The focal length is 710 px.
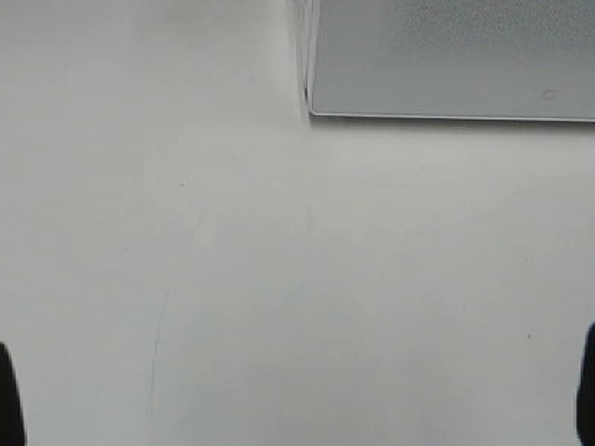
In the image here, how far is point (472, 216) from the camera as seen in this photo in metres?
0.487

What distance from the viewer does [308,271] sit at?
0.451 m

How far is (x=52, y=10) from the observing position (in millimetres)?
629

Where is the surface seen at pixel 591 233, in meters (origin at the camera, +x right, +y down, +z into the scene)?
(0.199, 0.007, 0.482)

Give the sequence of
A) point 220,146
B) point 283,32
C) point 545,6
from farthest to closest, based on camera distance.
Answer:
point 283,32 → point 220,146 → point 545,6

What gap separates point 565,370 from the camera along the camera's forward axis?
0.409m

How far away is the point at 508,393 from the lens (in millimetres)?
400

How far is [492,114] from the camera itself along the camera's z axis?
1.762 feet

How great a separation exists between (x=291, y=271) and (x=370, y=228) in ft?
0.215

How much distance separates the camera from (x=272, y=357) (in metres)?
0.407

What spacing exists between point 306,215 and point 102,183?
0.143 metres

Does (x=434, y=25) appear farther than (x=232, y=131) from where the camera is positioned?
No

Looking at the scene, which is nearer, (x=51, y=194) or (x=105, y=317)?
(x=105, y=317)

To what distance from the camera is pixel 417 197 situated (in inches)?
19.56

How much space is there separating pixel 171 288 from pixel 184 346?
0.042 m

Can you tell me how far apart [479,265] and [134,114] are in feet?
0.916

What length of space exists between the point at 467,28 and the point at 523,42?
4.2 cm

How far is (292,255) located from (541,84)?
0.225 metres

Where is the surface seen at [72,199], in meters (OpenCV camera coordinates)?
(-0.152, -0.016, 0.482)

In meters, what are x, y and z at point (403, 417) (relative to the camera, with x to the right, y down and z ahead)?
(0.057, 0.106, 0.386)

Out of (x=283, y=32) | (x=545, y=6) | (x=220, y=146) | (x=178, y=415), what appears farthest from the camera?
(x=283, y=32)

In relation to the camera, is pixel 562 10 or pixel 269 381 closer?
pixel 269 381

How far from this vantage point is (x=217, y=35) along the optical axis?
2.025 ft
